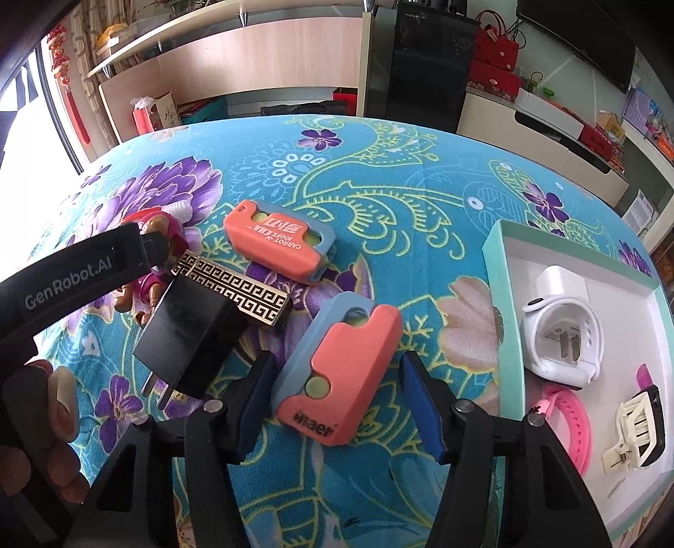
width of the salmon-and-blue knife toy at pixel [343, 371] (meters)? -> For the salmon-and-blue knife toy at pixel [343, 371], the width is 0.038 meters.
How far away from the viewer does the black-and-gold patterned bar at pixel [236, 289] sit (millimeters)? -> From the lens, the black-and-gold patterned bar at pixel [236, 289] is about 130 millimeters away.
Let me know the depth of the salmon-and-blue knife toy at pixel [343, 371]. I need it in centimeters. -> Looking through the camera, the salmon-and-blue knife toy at pixel [343, 371] is about 9.8 centimeters away.
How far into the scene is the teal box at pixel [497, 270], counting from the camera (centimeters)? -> From the viewpoint of this photo, the teal box at pixel [497, 270] is 13.2 centimeters away.
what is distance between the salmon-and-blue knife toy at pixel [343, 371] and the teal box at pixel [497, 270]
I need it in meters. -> The distance separating the salmon-and-blue knife toy at pixel [343, 371] and the teal box at pixel [497, 270] is roughly 0.108 meters.
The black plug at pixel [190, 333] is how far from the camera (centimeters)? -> From where the picture was taken, the black plug at pixel [190, 333] is about 10.3 centimeters away.
